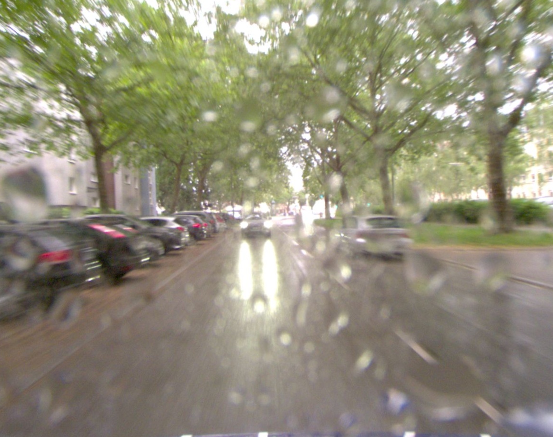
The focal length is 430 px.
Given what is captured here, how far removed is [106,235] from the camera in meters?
9.26

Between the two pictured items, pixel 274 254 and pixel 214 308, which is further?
pixel 274 254

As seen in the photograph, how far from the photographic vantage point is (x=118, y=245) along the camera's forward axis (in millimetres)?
9202

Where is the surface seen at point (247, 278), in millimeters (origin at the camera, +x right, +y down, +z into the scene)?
(-742, 1516, 10851)

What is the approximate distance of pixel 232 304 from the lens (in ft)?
26.0

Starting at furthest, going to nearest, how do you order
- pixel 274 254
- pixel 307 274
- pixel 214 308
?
pixel 274 254
pixel 307 274
pixel 214 308

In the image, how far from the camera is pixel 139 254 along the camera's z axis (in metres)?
9.96

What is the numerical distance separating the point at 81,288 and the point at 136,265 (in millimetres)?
2551

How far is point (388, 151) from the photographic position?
30948 mm

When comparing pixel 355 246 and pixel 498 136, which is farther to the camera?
pixel 498 136

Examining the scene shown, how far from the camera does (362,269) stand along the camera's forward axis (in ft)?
37.0

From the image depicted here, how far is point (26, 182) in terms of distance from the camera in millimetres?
32422

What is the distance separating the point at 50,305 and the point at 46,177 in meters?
33.0

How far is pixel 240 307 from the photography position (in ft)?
24.4

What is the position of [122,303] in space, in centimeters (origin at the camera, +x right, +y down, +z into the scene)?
(-296, 163, 822)

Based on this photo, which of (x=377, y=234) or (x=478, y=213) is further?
(x=478, y=213)

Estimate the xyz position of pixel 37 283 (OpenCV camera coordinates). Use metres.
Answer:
(-3.56, 0.96, 6.35)

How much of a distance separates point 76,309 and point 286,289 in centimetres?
396

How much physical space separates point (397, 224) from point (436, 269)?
2.87 m

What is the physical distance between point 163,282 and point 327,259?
5714mm

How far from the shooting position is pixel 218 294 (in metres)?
8.99

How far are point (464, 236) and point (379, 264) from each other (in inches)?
290

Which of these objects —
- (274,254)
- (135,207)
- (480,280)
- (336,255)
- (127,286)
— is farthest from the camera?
(135,207)
